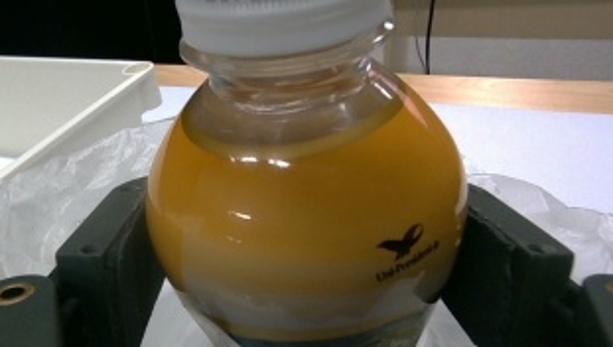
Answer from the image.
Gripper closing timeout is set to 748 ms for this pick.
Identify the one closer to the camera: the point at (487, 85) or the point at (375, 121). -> The point at (375, 121)
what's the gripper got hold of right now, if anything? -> It has a clear bottle of orange-brown liquid between its jaws.
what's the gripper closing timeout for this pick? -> 748 ms
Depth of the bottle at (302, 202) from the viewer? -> Around 65 millimetres
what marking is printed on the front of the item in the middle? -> a dark bird-like logo with text under it
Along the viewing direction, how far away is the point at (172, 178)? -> Around 76 millimetres
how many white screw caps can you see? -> just one
